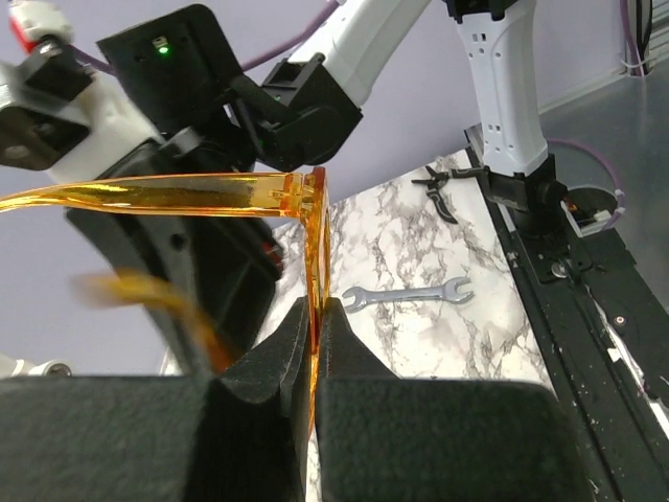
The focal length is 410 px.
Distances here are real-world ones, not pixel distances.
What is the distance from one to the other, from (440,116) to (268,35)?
1.169 feet

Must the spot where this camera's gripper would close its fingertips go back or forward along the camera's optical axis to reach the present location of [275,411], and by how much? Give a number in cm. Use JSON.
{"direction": "back", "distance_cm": 9.0}

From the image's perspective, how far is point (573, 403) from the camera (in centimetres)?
46.8

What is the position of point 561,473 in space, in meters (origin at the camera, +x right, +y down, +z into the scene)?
(0.016, 0.015, 0.029)

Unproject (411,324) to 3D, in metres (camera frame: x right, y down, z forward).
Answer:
(0.112, 0.105, 0.629)

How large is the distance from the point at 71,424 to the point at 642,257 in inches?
24.90

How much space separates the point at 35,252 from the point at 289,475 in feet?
2.725

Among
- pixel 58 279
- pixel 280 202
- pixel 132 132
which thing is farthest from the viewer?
pixel 58 279

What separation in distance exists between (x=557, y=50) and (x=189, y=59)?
0.713 metres

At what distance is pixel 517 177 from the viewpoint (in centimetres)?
50.2

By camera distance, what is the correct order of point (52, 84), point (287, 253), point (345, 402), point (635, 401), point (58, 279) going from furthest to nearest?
point (287, 253), point (58, 279), point (635, 401), point (52, 84), point (345, 402)

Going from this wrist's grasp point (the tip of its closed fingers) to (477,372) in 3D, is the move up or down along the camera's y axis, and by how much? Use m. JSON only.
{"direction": "down", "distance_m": 0.134}

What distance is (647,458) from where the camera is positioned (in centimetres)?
40.0

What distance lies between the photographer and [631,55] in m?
0.697

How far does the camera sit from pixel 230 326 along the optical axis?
0.665 feet

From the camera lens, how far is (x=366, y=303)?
2.285 ft

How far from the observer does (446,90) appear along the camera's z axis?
77.0 centimetres

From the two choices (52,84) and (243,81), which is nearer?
(52,84)

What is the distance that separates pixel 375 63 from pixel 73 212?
24.0cm

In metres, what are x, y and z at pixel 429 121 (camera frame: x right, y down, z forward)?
(0.181, -0.267, 0.813)

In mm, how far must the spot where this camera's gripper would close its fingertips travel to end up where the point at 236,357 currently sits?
72

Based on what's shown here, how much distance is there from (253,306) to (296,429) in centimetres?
13.9

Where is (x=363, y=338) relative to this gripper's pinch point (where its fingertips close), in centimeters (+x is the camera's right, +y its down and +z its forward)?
(4.7, 11.3, 50.9)

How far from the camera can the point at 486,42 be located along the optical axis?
406 mm

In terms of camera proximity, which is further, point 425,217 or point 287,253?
point 287,253

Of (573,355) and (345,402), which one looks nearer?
(345,402)

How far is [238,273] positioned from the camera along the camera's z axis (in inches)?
8.50
